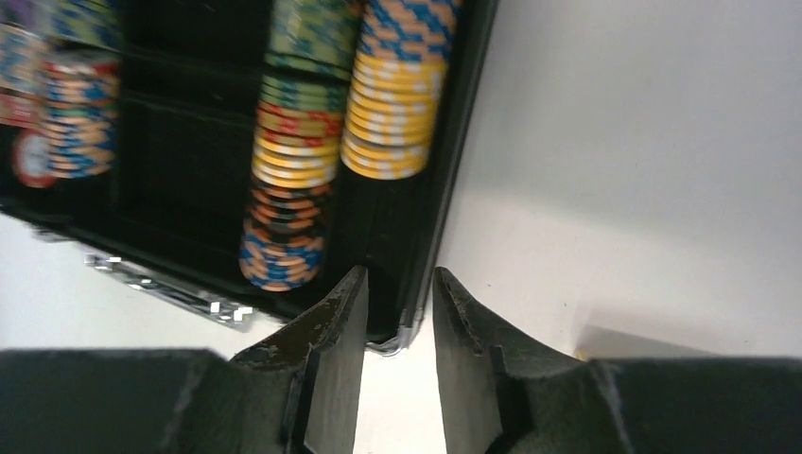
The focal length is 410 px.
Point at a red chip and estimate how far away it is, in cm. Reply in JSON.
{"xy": [28, 156], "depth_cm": 23.1}
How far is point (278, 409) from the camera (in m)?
0.048
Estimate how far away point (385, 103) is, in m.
0.164
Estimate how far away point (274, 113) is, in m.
0.177
